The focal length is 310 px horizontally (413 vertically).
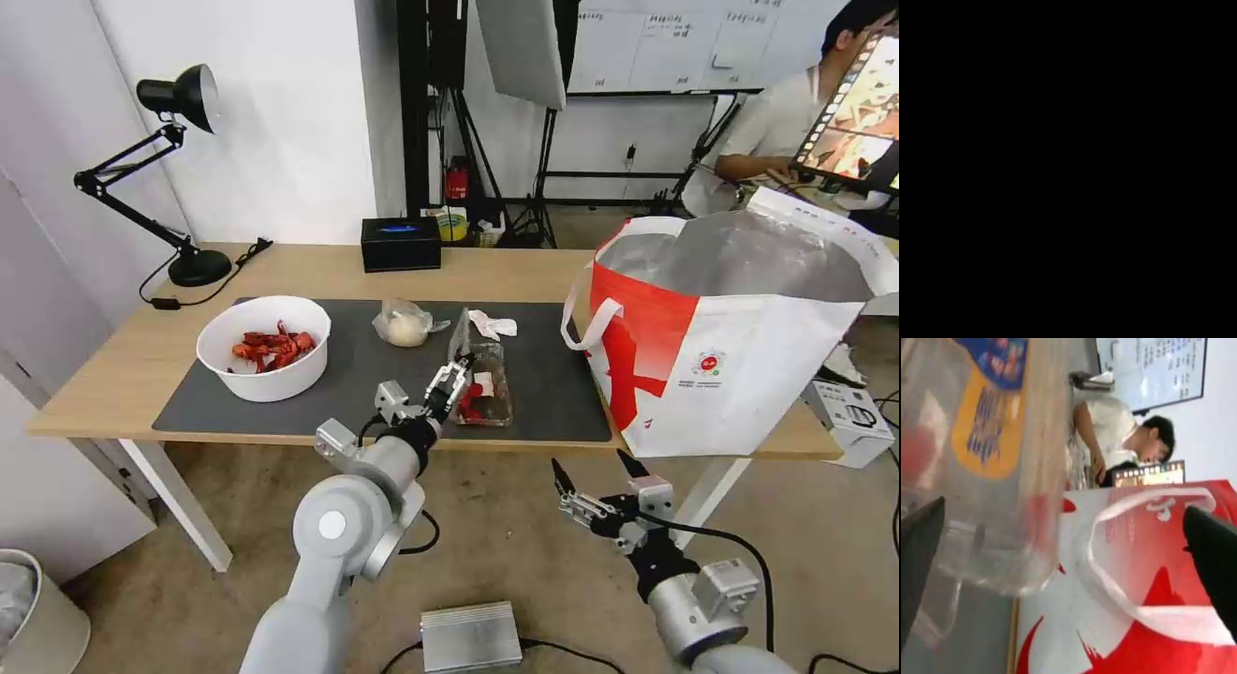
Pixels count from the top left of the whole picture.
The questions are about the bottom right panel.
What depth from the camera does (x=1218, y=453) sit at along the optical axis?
3474mm

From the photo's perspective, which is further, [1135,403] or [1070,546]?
[1135,403]

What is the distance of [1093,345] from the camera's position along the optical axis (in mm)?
3386

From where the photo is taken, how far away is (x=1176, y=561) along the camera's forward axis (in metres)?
0.314

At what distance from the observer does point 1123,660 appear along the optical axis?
0.987 ft

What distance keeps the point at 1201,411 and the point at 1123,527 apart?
3246 millimetres

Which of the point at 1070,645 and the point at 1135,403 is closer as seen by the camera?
the point at 1070,645

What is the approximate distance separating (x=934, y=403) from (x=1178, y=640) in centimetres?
26.1

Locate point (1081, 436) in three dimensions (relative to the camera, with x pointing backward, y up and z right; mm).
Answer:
(-2064, 339, 75)

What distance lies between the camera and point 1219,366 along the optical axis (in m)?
3.022

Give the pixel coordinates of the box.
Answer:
[976,431]

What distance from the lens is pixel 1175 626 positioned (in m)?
0.266

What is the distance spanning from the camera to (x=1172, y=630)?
26.7 cm

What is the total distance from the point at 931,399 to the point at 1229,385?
337.3 centimetres

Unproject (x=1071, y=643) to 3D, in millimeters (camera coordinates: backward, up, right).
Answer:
(-324, -107, 2)

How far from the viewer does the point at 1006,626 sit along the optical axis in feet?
1.164

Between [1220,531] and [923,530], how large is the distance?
99 mm

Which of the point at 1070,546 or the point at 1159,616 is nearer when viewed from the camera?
the point at 1159,616
